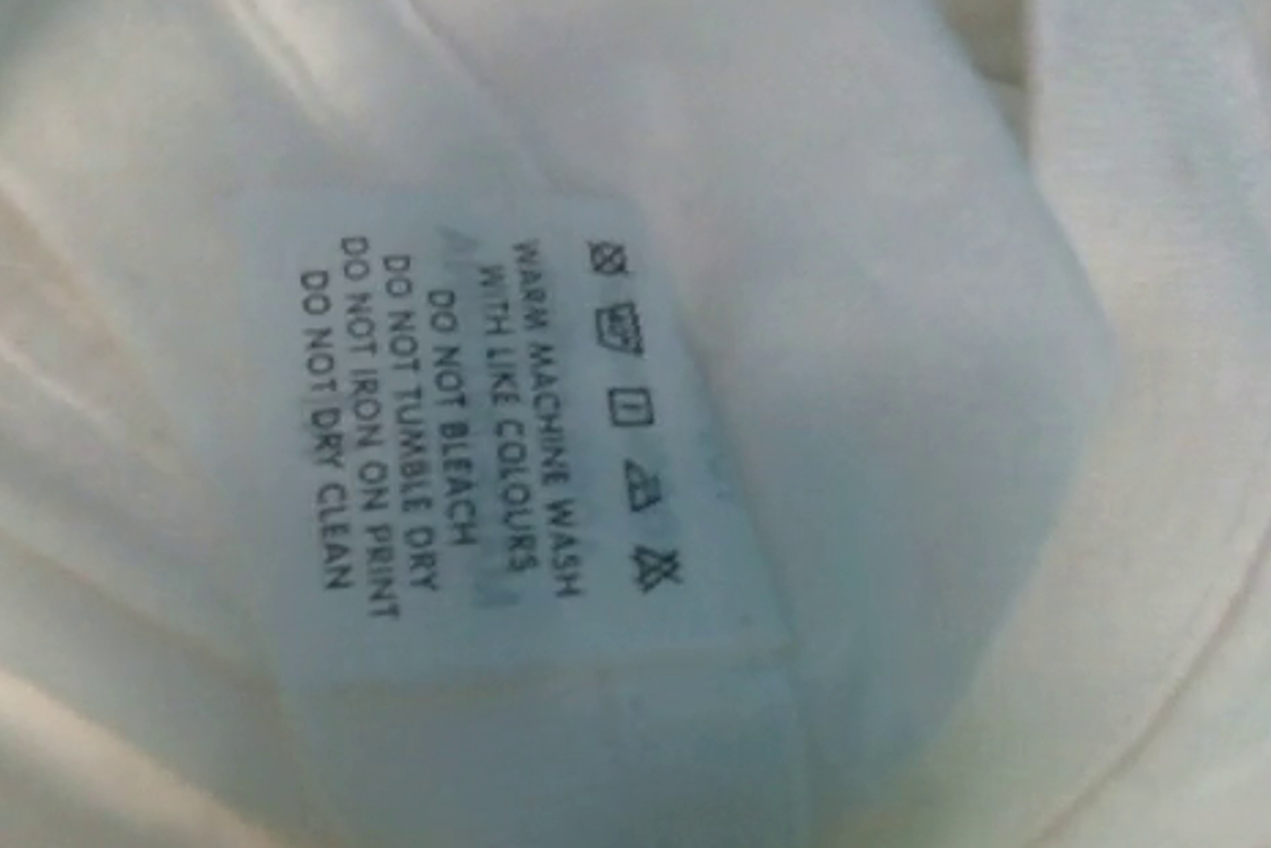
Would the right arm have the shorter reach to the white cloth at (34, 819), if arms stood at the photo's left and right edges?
no
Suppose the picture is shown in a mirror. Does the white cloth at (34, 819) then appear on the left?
no
